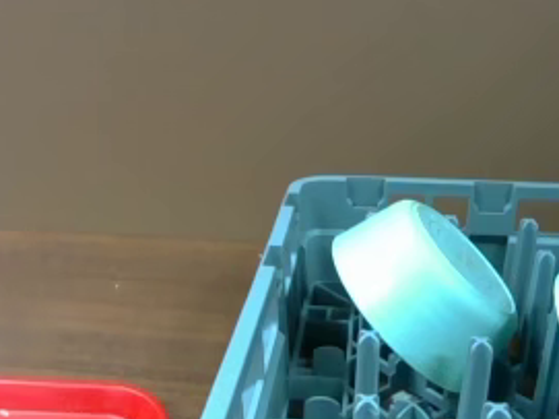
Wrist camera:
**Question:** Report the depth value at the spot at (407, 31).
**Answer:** 0.557 m

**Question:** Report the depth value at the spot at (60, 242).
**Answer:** 0.649 m

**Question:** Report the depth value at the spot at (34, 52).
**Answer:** 0.612 m

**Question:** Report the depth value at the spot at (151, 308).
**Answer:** 0.528 m

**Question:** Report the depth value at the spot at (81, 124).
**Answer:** 0.628 m

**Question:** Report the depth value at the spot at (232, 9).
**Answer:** 0.572 m

